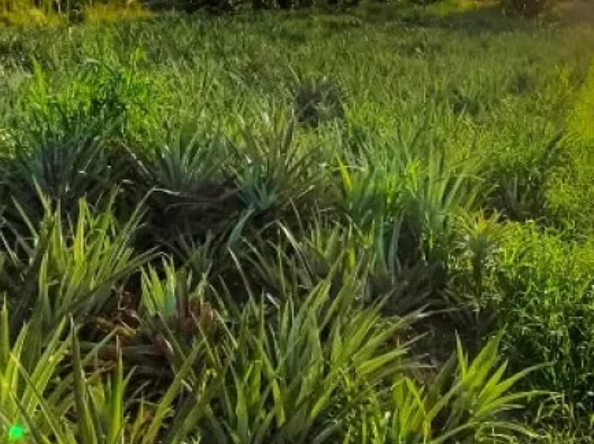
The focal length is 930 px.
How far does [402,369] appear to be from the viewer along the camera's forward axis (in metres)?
3.33

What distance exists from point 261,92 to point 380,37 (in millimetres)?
10753

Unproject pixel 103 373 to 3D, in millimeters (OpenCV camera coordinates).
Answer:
(-678, 527, 3463)

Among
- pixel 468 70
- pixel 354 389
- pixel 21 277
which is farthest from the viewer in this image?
pixel 468 70

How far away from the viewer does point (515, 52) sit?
48.9 feet

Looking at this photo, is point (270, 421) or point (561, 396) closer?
point (270, 421)

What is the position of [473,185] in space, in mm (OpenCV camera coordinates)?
(970, -198, 5017)

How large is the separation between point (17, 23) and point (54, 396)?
894 inches

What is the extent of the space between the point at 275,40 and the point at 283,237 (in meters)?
11.9

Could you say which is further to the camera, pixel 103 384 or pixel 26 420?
pixel 103 384

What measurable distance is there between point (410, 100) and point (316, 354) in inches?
175

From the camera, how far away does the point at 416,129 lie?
215 inches

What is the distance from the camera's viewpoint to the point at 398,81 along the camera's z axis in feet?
28.8

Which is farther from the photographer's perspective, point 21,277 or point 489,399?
point 21,277

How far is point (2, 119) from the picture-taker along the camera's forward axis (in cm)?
548

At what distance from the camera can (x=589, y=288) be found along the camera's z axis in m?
4.06

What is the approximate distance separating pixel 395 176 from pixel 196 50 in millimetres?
8230

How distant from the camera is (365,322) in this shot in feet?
10.1

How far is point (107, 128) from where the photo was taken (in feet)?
16.3

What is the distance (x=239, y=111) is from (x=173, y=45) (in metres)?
7.29

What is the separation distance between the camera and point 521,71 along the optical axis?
1156 cm

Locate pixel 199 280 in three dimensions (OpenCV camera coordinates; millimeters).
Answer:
(-396, 233, 3944)

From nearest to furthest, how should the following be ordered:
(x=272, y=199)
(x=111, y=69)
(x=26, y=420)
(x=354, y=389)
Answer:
(x=26, y=420)
(x=354, y=389)
(x=272, y=199)
(x=111, y=69)
